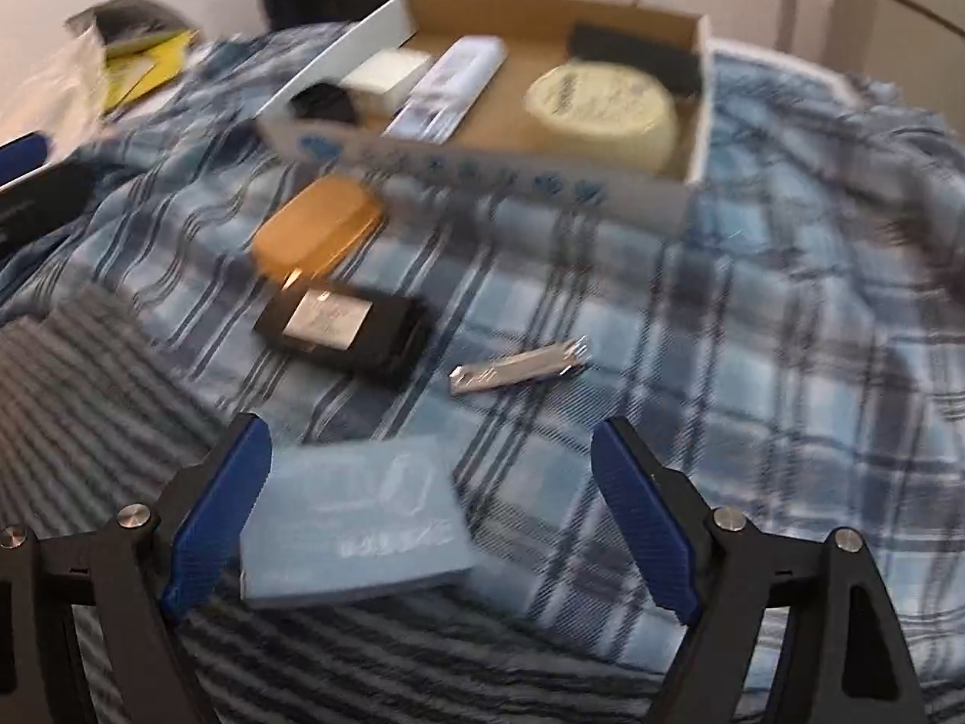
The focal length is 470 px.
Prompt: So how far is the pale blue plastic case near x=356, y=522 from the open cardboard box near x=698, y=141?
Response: 0.193 m

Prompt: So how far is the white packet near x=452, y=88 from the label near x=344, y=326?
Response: 0.168 m

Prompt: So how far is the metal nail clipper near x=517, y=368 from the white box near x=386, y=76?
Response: 0.214 m

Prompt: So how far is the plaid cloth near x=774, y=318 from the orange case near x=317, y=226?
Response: 0.203 m

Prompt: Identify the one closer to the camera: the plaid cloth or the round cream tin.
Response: the plaid cloth

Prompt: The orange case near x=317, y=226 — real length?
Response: 0.065 m

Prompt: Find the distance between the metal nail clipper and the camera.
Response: 0.165 m

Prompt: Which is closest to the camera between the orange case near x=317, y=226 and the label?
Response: the label

